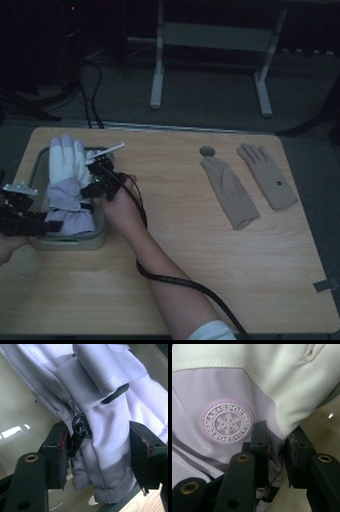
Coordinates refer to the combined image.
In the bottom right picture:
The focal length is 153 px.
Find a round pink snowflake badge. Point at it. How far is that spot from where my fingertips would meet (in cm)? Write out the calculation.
Where the fingertips would meet: at (271, 436), depth ~ 11.2 cm
Round pink snowflake badge: at (228, 423), depth ~ 9.2 cm
Forward = object depth - fingertip depth = 9.2 - 11.2 = -2.0 cm
Right of the fingertips ~ -2.8 cm
Down from the fingertips ~ -0.9 cm
Total distance = sqrt(forward**2 + right**2 + down**2) = sqrt((-2.0)**2 + (-2.8)**2 + (-0.9)**2) = 3.6 cm
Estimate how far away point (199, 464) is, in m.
0.097
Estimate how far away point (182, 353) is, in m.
0.083
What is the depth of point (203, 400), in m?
0.087
